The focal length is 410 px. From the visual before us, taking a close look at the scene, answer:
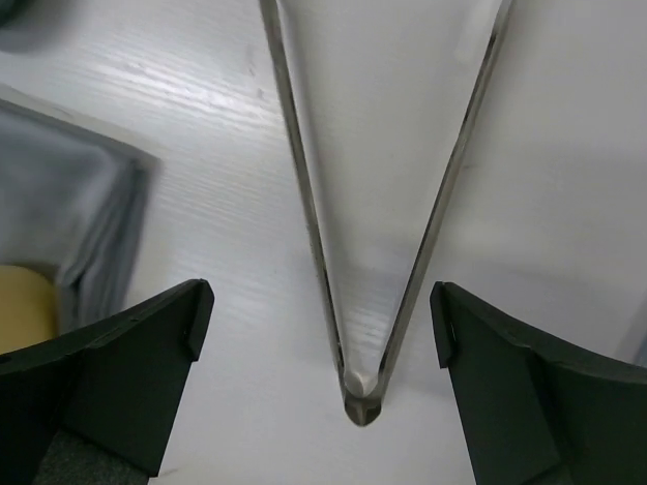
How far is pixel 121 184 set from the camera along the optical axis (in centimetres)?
21.1

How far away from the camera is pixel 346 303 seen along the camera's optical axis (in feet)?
0.746

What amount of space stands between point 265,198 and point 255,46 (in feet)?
0.251

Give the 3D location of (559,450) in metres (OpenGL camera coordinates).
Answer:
(0.041, -0.036, -0.069)

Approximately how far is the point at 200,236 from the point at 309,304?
7.2 centimetres

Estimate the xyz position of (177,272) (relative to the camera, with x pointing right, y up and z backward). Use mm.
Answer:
(-84, -17, -236)

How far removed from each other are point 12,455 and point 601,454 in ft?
0.306

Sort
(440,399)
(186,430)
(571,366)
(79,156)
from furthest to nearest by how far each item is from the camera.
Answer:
(186,430), (440,399), (79,156), (571,366)

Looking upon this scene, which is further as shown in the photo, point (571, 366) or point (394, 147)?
point (394, 147)

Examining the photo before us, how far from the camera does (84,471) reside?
0.277 ft

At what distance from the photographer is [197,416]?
0.843ft

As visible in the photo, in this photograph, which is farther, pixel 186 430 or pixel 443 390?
pixel 186 430

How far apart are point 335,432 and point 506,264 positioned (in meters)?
0.142

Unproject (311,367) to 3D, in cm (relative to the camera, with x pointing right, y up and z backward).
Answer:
(-0.7, -7.3, -23.9)

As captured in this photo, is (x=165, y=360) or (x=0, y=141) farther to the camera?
(x=0, y=141)

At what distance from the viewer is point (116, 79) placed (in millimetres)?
215

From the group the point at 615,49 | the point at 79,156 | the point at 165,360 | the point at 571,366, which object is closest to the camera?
the point at 571,366

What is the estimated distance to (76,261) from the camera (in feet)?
0.754

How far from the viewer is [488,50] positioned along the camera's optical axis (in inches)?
7.45

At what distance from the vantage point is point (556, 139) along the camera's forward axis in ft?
0.638

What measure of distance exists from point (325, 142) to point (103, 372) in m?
0.152

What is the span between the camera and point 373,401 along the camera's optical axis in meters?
0.239
